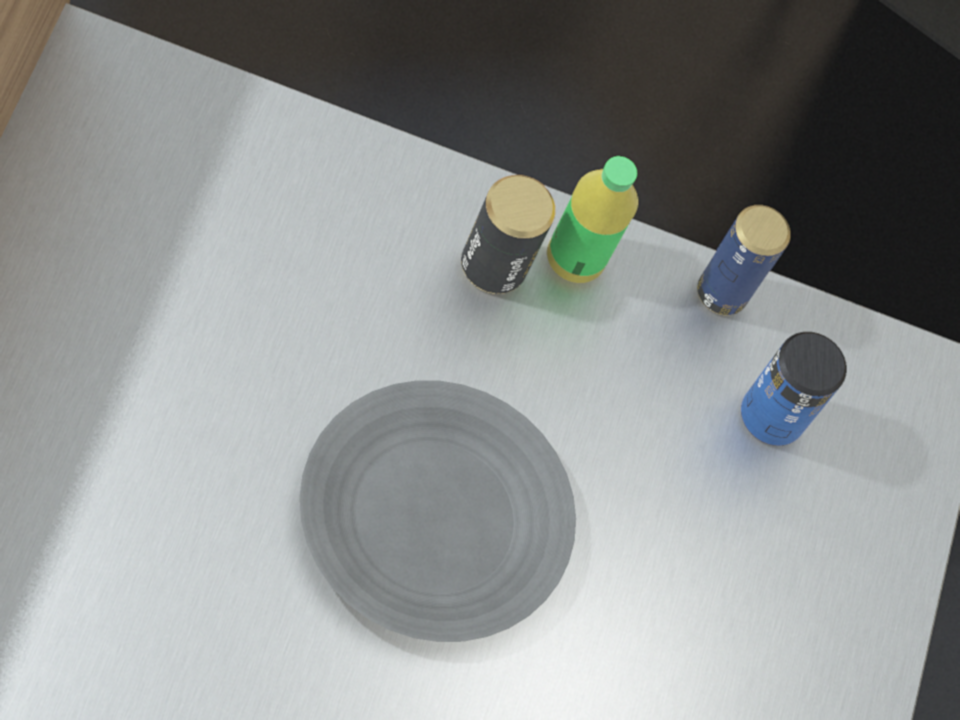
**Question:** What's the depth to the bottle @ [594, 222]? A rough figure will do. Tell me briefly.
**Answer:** In camera coordinates, the bottle @ [594, 222] has a depth of 2.2 m.

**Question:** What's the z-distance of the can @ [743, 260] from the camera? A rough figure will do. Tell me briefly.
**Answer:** From where the picture was taken, the can @ [743, 260] is about 2.3 m away.

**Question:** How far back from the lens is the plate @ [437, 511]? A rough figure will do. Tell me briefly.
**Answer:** The range from the camera to the plate @ [437, 511] is 2.2 m.

